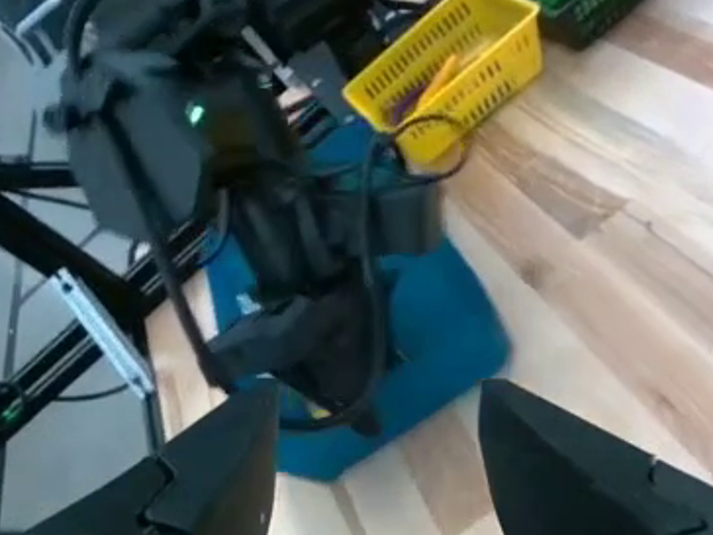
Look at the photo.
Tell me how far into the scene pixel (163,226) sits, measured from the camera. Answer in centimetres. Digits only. 26.6
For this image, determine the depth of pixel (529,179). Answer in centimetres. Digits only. 48.7
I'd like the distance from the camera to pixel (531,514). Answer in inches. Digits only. 3.3
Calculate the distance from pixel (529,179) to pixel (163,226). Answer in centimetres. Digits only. 30.9
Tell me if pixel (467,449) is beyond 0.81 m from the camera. No
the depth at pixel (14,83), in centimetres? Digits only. 421.3
